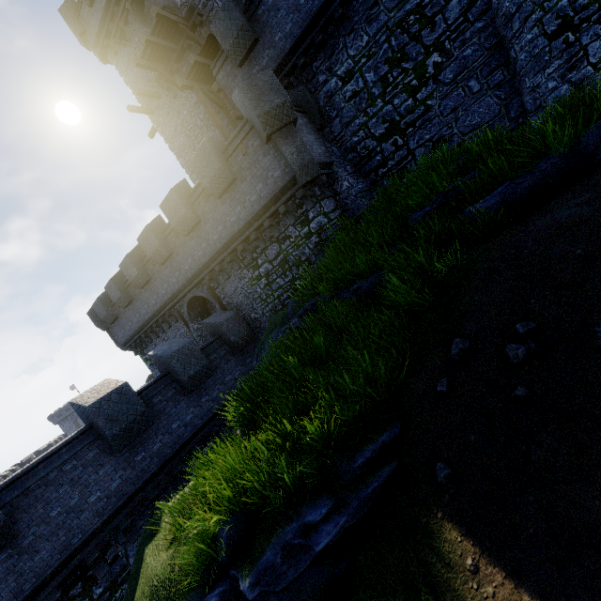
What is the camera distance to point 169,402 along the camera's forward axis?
11.6 metres

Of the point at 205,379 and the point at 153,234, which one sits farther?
the point at 153,234

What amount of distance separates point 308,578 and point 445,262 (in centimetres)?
618

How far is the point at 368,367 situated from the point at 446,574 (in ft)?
9.97

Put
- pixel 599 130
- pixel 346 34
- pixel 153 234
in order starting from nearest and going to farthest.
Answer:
pixel 599 130 < pixel 346 34 < pixel 153 234

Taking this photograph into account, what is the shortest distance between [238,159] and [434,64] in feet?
25.5

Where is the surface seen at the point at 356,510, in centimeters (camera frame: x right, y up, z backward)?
(83, -313, -448)

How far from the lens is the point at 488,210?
6629mm

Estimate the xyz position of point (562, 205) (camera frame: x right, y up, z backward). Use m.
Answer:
(4.74, 1.72, -5.43)

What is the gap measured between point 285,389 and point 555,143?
288 inches

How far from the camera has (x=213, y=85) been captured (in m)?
13.8

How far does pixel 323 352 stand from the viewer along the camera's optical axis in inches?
272

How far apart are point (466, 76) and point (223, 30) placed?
32.1 feet

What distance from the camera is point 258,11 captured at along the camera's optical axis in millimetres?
12062

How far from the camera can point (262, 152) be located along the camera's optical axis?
446 inches

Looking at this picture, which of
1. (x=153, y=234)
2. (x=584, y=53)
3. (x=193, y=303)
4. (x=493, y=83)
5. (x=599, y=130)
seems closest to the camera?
(x=599, y=130)

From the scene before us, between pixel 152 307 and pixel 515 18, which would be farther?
pixel 152 307

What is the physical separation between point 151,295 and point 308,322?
13551mm

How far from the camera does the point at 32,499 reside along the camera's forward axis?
8.10 m

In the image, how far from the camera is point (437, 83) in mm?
10688

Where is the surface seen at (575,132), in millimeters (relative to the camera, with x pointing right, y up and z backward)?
(5056, 3085, -5531)

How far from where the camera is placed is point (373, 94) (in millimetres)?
11727

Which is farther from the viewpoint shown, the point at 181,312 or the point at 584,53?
the point at 181,312
